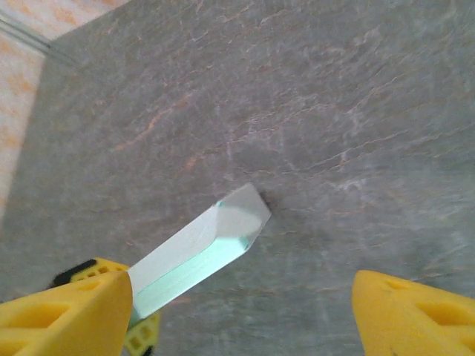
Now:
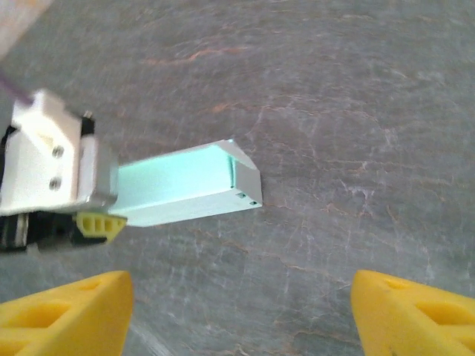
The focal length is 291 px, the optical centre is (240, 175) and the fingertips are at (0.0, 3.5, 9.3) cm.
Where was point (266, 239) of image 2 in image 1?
[285, 272]
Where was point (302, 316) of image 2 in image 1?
[352, 338]
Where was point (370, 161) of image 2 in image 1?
[348, 149]
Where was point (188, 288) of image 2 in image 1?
[235, 351]
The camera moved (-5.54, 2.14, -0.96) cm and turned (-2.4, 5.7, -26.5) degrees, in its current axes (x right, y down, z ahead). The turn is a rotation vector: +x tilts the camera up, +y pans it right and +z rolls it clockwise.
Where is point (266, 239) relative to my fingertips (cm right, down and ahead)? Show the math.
In image 1: (285, 272)
Lens distortion: small
With the camera's turn undone = (285, 272) rotated by (2.4, -5.7, 26.5) degrees = (212, 262)
Shift in x = 212 - 266 = -54 px
Pixels from centre = 212 - 240 = -28 px
Depth = (focal length × move right - pixels from centre × move ahead) / shift = (291 × (-5.54) - (-28) × (-0.96)) / (-54) = (-1612.14 - 26.88) / (-54) = -1639.02 / (-54) = 30.4 cm
Right of the camera = (x - centre x) × depth / focal length = (266 - 240) × 30.4 / 291 = 2.7 cm
Down from the camera = (y - centre y) × depth / focal length = (239 - 175) × 30.4 / 291 = 6.7 cm
From the fingertips = (right, down, depth) - fingertips = (2.7, 6.7, 30.4) - (0.0, 3.5, 9.3) = (2.7, 3.2, 21.1) cm
Between the fingers? no
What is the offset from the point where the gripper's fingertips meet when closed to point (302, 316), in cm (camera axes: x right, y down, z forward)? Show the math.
In image 1: (352, 338)
Lens distortion: small
With the camera's turn undone = (352, 338) rotated by (2.4, -5.7, 26.5) degrees = (242, 345)
Shift in x = 242 - 302 = -60 px
Pixels from centre = 242 - 240 = 2 px
Depth = (focal length × move right - pixels from centre × move ahead) / shift = (291 × (-5.54) - 2 × (-0.96)) / (-60) = (-1612.14 - (-1.92)) / (-60) = -1610.22 / (-60) = 26.8 cm
Right of the camera = (x - centre x) × depth / focal length = (302 - 240) × 26.8 / 291 = 5.7 cm
Down from the camera = (y - centre y) × depth / focal length = (316 - 175) × 26.8 / 291 = 13.0 cm
From the fingertips = (right, down, depth) - fingertips = (5.7, 13.0, 26.8) - (0.0, 3.5, 9.3) = (5.7, 9.5, 17.5) cm
Between the fingers? no
